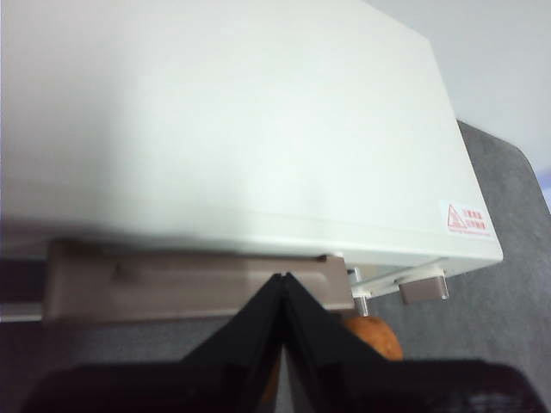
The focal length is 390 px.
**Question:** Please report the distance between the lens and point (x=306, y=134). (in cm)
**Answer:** Maybe 21.3 cm.

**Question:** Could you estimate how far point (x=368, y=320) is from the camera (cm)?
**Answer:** It's about 40.7 cm away.

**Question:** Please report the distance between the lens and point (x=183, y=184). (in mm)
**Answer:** It's roughly 158 mm from the lens.

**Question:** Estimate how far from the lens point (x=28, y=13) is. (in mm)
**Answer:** It's about 151 mm away.

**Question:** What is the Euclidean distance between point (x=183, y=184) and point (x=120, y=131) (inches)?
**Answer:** 1.2 in or so.

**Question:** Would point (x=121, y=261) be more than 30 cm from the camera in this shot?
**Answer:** No.

